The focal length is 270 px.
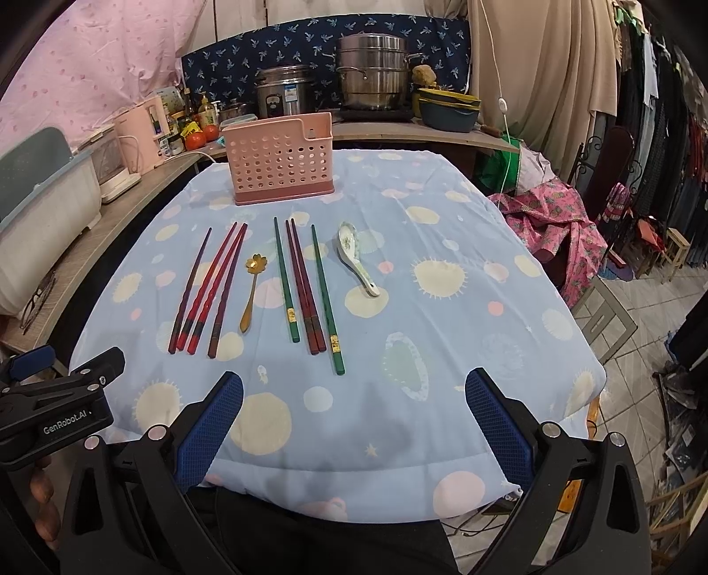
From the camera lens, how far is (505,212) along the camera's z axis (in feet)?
2.959

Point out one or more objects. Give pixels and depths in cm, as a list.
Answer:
- blue spotted cloth (443, 274): 31.6 cm
- pink perforated utensil holder (280, 158): 40.9 cm
- gold flower spoon (252, 290): 30.4 cm
- white ceramic spoon (352, 257): 33.5 cm

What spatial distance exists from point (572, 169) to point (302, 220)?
126.7cm

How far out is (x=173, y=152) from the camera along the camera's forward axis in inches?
31.29

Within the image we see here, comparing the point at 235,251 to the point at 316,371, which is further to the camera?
the point at 235,251

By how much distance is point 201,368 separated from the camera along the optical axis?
23.1 centimetres

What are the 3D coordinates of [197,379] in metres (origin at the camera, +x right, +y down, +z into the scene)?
(-0.152, 0.078, 0.223)

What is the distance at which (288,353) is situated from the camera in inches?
9.70

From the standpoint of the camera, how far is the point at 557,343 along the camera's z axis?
0.803 ft

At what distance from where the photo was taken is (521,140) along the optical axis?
89.9 cm

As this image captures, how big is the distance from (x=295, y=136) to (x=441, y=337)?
37.1 centimetres

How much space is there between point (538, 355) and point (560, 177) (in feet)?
4.180

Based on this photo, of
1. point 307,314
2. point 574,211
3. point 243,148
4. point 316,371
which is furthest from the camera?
point 574,211

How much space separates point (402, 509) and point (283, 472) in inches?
3.68

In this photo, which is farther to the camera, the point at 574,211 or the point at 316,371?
the point at 574,211

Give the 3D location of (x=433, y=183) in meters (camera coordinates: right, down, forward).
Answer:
(0.156, -0.229, 0.505)

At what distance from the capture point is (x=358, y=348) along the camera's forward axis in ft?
0.822

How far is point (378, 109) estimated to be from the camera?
84.4cm
